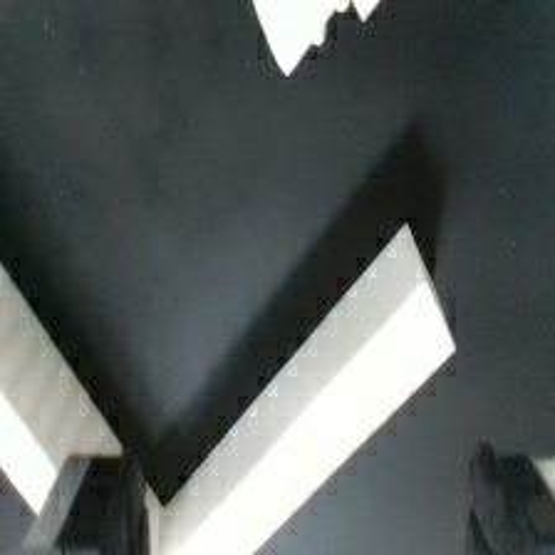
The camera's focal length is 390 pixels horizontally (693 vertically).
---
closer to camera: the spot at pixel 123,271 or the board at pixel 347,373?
The board at pixel 347,373.
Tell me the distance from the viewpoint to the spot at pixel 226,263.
Roughly 17.4 cm.
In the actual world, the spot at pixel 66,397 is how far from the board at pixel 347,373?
Roughly 12.7 cm.
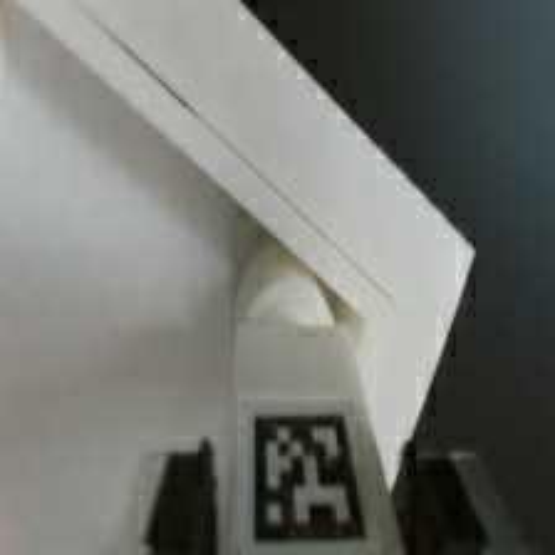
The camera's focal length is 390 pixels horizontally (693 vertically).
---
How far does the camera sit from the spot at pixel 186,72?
Roughly 10.8 cm.
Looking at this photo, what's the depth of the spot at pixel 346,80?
Roughly 14.2 cm.
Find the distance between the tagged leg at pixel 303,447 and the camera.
Roughly 7.8 cm.
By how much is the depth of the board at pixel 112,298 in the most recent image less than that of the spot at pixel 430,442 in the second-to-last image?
5.0 cm.
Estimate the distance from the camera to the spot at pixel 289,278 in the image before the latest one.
Roughly 17.4 cm.
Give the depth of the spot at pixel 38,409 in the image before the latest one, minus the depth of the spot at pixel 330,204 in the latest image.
4.8 cm.
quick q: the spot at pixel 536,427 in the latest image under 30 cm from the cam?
Yep.
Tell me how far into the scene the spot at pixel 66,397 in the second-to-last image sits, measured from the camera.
Roughly 17.8 cm.
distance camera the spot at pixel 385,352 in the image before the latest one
Roughly 14.7 cm.
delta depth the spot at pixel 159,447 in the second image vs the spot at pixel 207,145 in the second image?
Roughly 4.1 cm.
